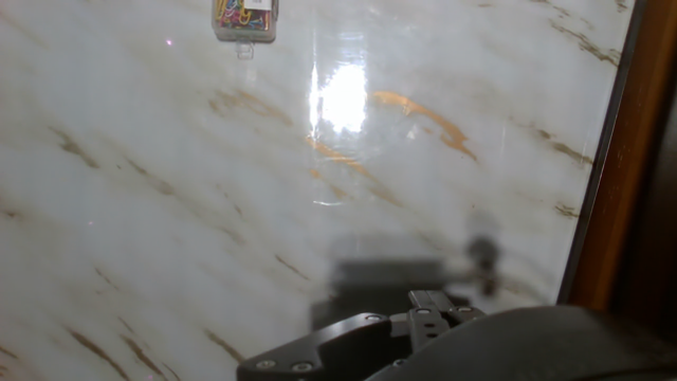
(1) How far apart are the spot at column 139, row 167 and the spot at column 625, row 28 in real space, point to point?
Solution: About 45.0 centimetres.
(2) Determine whether the spot at column 625, row 28 is positioned at a distance of less than 79 centimetres from the camera.
Solution: Yes.
(3) please estimate depth for the spot at column 487, row 156
Solution: About 43.0 centimetres.
(4) What is the Euclidean distance between the spot at column 128, row 56 and the spot at column 352, row 210?
Solution: About 24.1 centimetres.
(5) How far would I have to move to get from the spot at column 487, row 156 to the spot at column 619, row 240 in a straight line?
Solution: About 13.4 centimetres.
